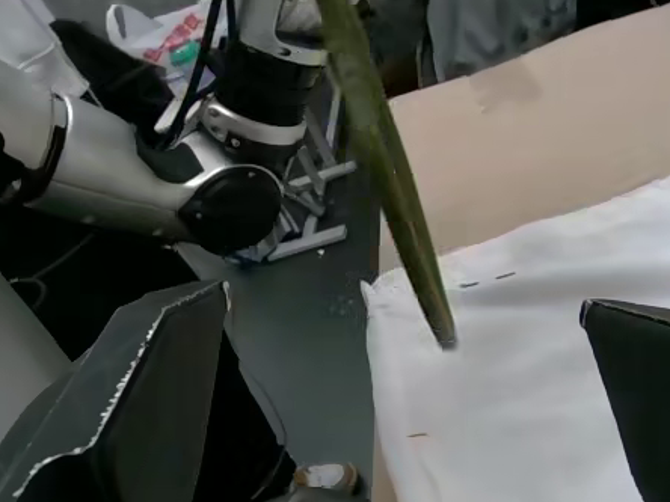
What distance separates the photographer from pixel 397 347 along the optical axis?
36.4 cm

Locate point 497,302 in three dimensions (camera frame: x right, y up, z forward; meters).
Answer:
(0.100, -0.031, 0.362)

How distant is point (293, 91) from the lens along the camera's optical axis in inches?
14.30

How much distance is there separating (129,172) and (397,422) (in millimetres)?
209

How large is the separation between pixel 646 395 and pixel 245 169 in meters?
0.33

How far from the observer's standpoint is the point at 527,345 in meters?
0.33

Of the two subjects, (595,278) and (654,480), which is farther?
(595,278)

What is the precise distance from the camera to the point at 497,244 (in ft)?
1.33

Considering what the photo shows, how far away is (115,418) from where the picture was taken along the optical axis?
2.40 inches

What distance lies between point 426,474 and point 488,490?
0.03m

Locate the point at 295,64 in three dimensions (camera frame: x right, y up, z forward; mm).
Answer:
(-23, 108, 348)

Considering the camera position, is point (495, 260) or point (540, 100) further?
point (540, 100)

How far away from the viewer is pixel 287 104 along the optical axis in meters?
0.37

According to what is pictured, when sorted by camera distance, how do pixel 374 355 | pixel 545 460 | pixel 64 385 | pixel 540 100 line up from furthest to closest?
pixel 540 100
pixel 374 355
pixel 545 460
pixel 64 385

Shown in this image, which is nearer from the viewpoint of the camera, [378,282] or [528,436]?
[528,436]

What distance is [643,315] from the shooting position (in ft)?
0.27

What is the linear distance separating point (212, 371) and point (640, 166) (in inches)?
15.65

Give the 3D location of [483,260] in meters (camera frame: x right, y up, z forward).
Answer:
(0.100, -0.006, 0.398)

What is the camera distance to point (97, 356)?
0.226 feet

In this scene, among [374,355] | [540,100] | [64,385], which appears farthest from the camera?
[540,100]

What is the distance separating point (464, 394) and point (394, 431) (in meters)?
0.04

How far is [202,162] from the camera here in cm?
37.6

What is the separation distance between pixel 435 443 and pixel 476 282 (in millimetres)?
121
